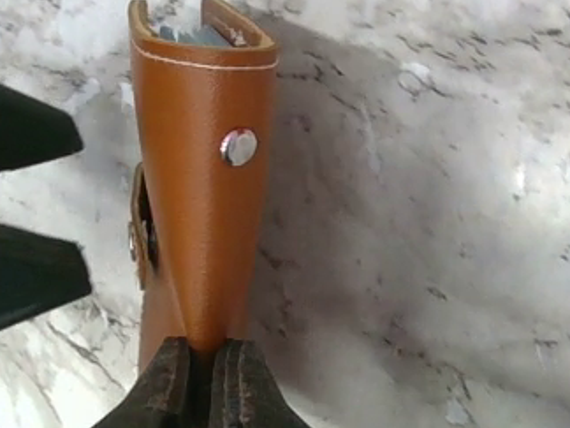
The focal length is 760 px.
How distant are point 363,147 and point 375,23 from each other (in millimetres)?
27

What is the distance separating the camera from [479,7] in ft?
0.508

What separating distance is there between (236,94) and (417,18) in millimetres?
58

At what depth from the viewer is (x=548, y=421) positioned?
6.13 inches

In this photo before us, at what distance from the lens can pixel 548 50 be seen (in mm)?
147

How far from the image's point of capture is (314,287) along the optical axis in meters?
0.193

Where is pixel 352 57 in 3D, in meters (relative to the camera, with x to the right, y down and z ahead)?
(0.015, -0.035, 0.177)

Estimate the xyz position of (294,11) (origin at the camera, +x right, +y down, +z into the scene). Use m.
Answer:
(0.002, -0.048, 0.186)

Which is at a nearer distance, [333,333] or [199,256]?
[199,256]

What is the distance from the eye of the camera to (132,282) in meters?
0.245

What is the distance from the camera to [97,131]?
246 mm

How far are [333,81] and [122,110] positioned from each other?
0.082 meters

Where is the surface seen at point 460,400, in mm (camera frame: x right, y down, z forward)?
(39, 41, 169)

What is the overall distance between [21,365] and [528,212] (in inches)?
8.93

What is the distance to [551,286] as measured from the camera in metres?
0.152

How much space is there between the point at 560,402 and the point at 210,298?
2.95 inches

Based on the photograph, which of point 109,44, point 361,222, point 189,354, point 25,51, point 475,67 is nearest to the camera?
point 189,354

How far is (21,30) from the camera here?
26.9 cm

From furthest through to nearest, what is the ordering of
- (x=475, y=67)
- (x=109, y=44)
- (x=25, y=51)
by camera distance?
(x=25, y=51) → (x=109, y=44) → (x=475, y=67)

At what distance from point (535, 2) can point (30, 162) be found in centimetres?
13.8

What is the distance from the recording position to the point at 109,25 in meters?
0.234

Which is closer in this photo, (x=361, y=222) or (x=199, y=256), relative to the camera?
(x=199, y=256)

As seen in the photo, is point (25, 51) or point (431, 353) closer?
point (431, 353)
